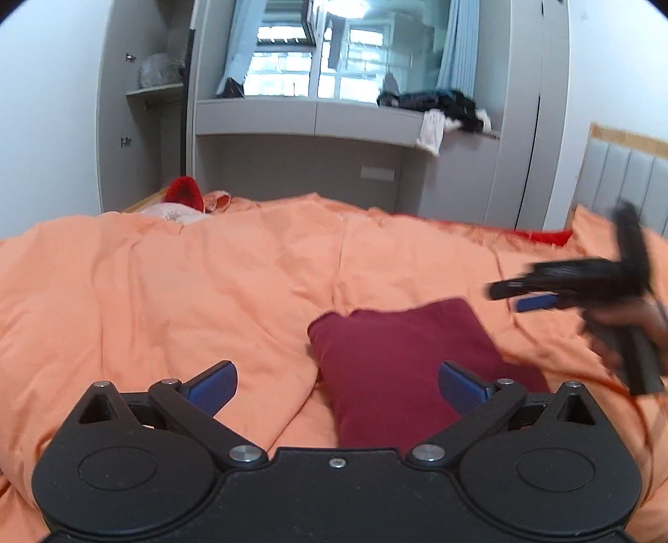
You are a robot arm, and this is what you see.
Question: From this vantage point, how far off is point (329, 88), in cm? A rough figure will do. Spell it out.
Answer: Two hundred thirty-two centimetres

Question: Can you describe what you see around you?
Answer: I see a bed with a rumpled orange cover and a maroon piece of cloth lying on it, with my black gripper jaws in front. At the right, a hand holds another black gripper-like device. Behind the bed are grey built-in cabinets and a window with a dark bundle of cloth on its ledge.

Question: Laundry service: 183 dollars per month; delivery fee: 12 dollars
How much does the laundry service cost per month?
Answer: 183 dollars

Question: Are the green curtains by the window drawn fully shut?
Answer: The curtains are light blue, and they're open.

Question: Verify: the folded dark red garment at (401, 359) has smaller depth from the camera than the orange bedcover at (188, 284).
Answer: Yep

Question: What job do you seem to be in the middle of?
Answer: Apparently folding a garment on a bed

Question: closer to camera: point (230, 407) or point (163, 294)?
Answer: Point (230, 407)

